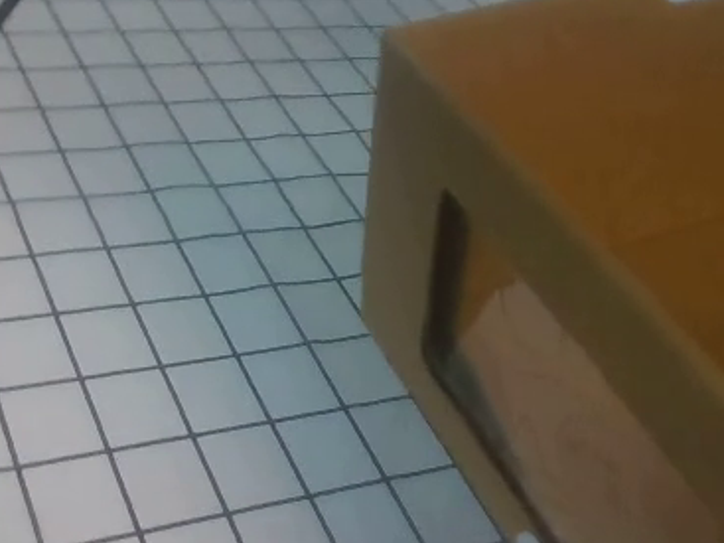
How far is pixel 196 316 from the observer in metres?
0.627

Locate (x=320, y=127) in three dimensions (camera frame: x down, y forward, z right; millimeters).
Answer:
(-99, 813, -28)

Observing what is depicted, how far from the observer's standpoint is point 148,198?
70.3 centimetres

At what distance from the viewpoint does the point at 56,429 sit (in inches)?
21.45

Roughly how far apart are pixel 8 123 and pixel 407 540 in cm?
37.3

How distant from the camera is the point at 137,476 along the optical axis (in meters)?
0.533

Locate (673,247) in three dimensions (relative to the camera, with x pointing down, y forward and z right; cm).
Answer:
(-0.9, 46.9, 12.3)

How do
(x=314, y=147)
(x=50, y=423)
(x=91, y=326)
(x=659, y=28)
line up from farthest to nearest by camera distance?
(x=314, y=147)
(x=91, y=326)
(x=50, y=423)
(x=659, y=28)

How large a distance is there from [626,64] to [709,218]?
0.088 m

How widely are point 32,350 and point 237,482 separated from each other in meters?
0.125

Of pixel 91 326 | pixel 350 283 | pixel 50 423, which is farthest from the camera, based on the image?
pixel 350 283

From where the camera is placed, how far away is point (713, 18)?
0.438 metres

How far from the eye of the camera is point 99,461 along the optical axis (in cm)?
53.5

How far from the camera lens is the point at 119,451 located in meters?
0.542

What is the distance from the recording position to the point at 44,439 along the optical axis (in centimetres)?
53.8

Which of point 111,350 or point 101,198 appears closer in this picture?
point 111,350

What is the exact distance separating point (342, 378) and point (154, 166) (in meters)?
0.204

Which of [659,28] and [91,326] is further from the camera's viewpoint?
[91,326]

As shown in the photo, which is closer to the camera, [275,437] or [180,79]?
[275,437]

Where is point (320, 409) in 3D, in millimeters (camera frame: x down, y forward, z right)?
(69, 592, -21)

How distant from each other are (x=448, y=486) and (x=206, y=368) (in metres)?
0.134

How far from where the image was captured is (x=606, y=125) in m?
0.439

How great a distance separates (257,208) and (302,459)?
0.675ft
